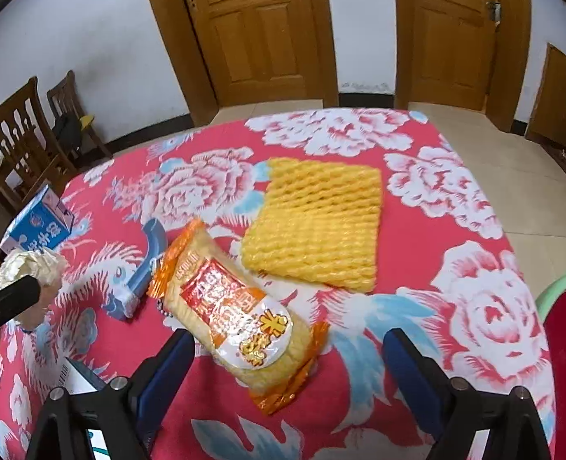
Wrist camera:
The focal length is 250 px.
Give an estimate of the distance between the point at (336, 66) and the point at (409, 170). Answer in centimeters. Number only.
141.7
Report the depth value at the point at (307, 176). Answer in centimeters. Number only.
16.1
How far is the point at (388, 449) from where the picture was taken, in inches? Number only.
2.9
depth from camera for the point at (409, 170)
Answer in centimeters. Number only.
19.0
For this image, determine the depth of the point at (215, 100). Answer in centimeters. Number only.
171.6
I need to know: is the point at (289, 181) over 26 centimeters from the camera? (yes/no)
No
